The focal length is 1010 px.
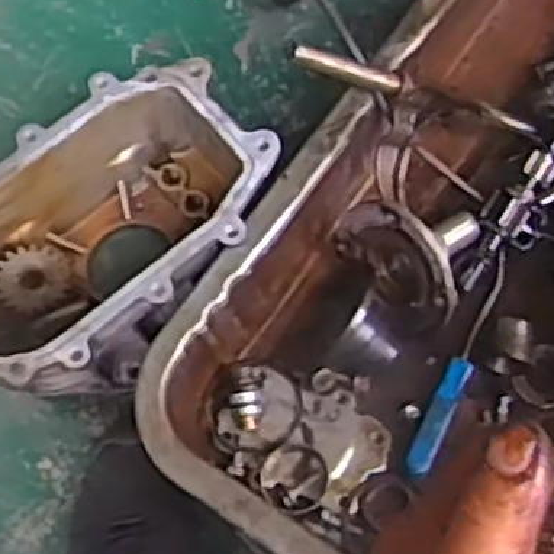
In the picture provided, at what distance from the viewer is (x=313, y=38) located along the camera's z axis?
901 millimetres

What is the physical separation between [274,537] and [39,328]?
10.59 inches

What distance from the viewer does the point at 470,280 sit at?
793mm

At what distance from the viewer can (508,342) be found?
0.754m

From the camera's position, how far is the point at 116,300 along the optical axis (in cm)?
69.7

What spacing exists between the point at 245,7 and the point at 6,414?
40.5cm

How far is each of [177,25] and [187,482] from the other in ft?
1.436

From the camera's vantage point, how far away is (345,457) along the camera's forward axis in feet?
2.500

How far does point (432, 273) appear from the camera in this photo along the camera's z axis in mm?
718

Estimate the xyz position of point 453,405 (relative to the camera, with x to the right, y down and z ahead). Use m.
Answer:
(0.131, 0.095, 0.738)

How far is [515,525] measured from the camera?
10.71 inches

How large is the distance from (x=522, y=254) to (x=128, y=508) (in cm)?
35.6

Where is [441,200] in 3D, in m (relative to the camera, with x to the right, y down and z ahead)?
(0.137, -0.063, 0.827)

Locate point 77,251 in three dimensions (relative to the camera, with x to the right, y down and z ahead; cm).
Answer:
(-15.8, -2.0, 82.8)

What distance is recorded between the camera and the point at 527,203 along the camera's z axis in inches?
30.87

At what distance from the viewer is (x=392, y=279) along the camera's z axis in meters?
0.773

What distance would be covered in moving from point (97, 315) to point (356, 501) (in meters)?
0.234

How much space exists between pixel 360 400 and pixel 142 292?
0.192 m
